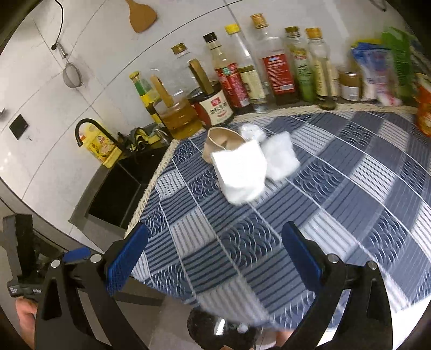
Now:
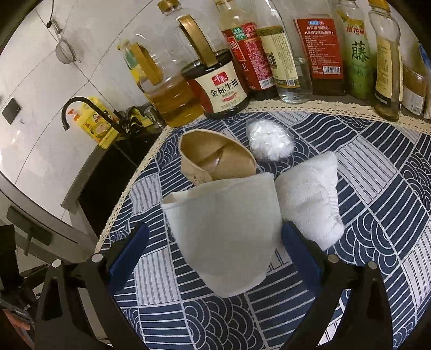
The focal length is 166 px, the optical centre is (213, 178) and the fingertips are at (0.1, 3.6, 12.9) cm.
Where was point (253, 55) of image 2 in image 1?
[236, 84]
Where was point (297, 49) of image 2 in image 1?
[263, 77]
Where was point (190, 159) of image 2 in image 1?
[215, 142]
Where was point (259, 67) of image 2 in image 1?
[240, 92]
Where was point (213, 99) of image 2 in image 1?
[211, 115]
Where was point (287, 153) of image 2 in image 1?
[263, 138]
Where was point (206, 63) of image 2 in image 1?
[207, 91]
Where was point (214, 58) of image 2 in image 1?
[212, 88]
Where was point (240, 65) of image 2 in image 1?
[227, 91]
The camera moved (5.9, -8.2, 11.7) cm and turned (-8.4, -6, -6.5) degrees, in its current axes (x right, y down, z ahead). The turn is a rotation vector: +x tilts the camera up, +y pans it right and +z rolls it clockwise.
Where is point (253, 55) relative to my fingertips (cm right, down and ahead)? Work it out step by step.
Match in image 1: (236, 84)
Lens distortion: too large to triangulate
Depth by eye ≈ 20.6 cm
Right of the camera ≈ 6.4 cm
Down from the camera ≈ -19.8 cm
Offset = (right, down, depth) - fingertips = (6.4, -19.8, 20.6) - (0.1, 3.6, 12.9) = (6.3, -23.4, 7.7) cm
Would closing now pinch that exact spot? no
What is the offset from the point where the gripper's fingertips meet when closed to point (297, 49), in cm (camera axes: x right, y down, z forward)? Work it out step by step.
Match in image 1: (263, 77)
Lens distortion: too large to triangulate
Depth by eye ≈ 16.7 cm
Right of the camera ≈ 12.5 cm
Down from the camera ≈ -19.3 cm
Offset = (right, down, depth) - fingertips = (12.5, -19.3, 16.7) - (0.1, 3.6, 12.9) = (12.4, -22.9, 3.8) cm
Would closing now pinch that exact spot? no
